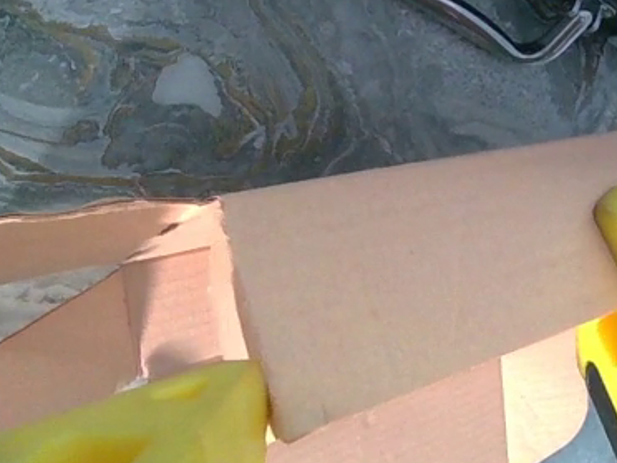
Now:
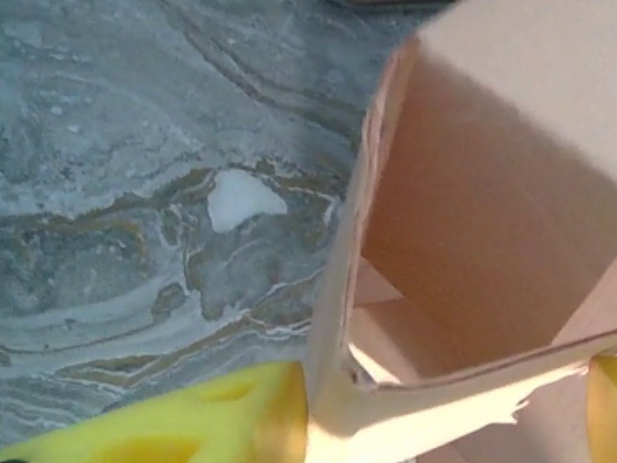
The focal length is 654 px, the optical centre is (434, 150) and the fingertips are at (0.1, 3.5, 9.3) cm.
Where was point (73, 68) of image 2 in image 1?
out of view
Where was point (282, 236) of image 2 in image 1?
[201, 134]
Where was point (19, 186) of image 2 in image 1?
out of view
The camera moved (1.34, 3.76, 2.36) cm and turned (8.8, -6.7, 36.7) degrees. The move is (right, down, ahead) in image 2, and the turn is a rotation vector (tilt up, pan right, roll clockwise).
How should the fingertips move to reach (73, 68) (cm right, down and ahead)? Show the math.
In image 1: out of view, so can't triangulate
Depth by eye ≈ 18.1 cm
Right of the camera = (x - centre x) * depth / focal length = (73 - 434) * 18.1 / 654 = -10.0 cm
Down from the camera = (y - centre y) * depth / focal length = (68 - 150) * 18.1 / 654 = -2.3 cm
From the fingertips = (right, down, depth) - fingertips = (-10.0, -2.3, 18.1) - (0.1, 3.5, 9.3) = (-10.1, -5.8, 8.8) cm
Would closing now pinch that exact spot? no
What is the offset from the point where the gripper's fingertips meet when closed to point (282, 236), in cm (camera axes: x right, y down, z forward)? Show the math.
In image 1: (201, 134)
Lens distortion: small
Without the rotation = (201, 134) rotated by (-8.8, 6.7, -36.7) degrees = (342, 346)
Parallax in y = 346 - 236 = 110 px
Pixels from centre = 346 - 150 = 196 px
Depth = (focal length * move down - pixels from centre * move ahead) / parallax = (654 * 3.76 - 196 * 2.36) / 110 = (2459.04 - 462.56) / 110 = 1996.48 / 110 = 18.1 cm
Right of the camera = (x - centre x) * depth / focal length = (282 - 434) * 18.1 / 654 = -4.2 cm
Down from the camera = (y - centre y) * depth / focal length = (236 - 150) * 18.1 / 654 = 2.4 cm
From the fingertips = (right, down, depth) - fingertips = (-4.2, 2.4, 18.1) - (0.1, 3.5, 9.3) = (-4.3, -1.1, 8.8) cm
Would closing now pinch that exact spot? no
